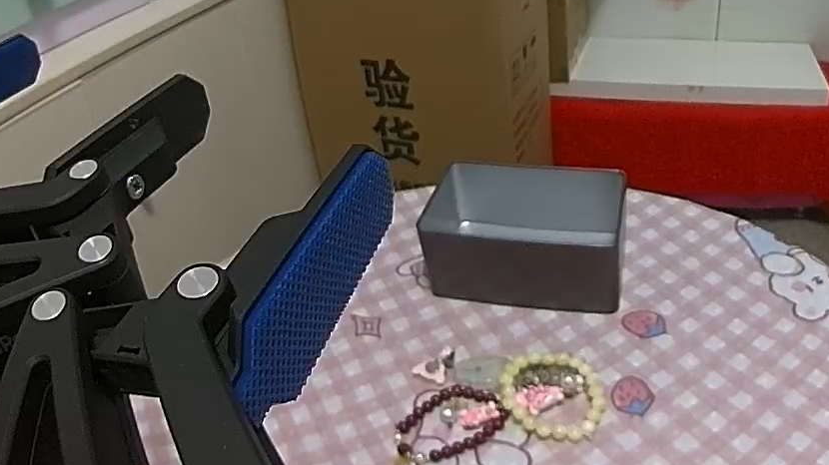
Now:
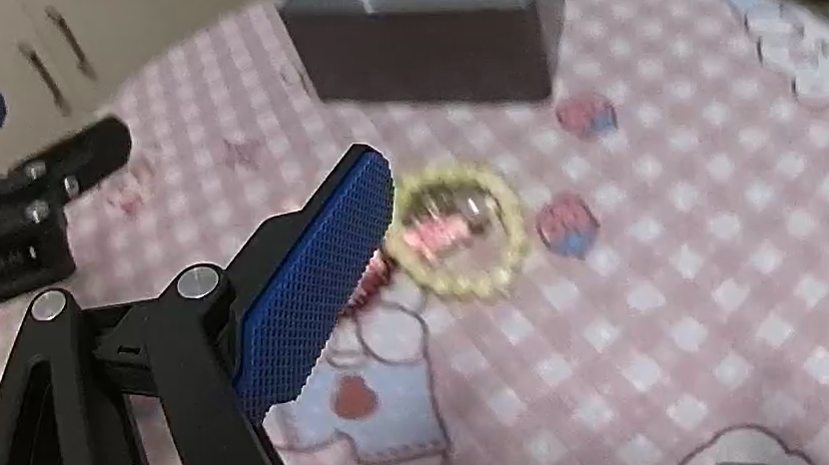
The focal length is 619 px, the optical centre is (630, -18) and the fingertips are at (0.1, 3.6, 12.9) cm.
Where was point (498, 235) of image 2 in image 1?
[582, 399]
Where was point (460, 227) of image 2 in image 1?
[557, 393]
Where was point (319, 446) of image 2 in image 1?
out of view
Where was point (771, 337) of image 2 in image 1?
out of view
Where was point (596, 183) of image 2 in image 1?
[652, 370]
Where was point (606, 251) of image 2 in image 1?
[659, 414]
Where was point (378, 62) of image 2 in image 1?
[484, 273]
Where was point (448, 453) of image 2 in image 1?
out of view
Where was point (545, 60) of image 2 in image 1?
[618, 284]
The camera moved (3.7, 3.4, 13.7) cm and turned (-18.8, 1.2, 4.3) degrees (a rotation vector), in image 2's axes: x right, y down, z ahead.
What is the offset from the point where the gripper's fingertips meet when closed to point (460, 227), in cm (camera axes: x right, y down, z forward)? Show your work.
In image 1: (557, 393)
Lens distortion: large, but it has little effect on this depth
Without the rotation = (557, 393) rotated by (18.8, -1.2, -4.3) degrees = (575, 150)
Parallax in x = 575 − 460 = 115 px
Pixels from centre = 575 − 630 = -55 px
Depth = (focal length × move right − pixels from centre × move ahead) ÷ parallax = (619 × 3.7 − (-55) × 13.7) ÷ 115 = (2290.3 − (-753.5)) ÷ 115 = 3043.8 ÷ 115 = 26.5 cm
Right of the camera ≈ -7.9 cm
Down from the camera ≈ 11.4 cm
From the fingertips = (right, down, depth) − fingertips = (-7.9, 11.4, 26.5) − (0.1, 3.6, 12.9) = (-8.0, 7.8, 13.6) cm
Is that point where the fingertips would close? no
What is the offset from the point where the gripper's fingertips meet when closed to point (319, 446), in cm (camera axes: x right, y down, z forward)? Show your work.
In image 1: out of view, so can't triangulate
Estimated depth ≈ 16.9 cm
Right of the camera ≈ -12.3 cm
Down from the camera ≈ 18.4 cm
From the fingertips = (right, down, depth) − fingertips = (-12.3, 18.4, 16.9) − (0.1, 3.6, 12.9) = (-12.4, 14.8, 4.0) cm
Is that point where the fingertips would close? no
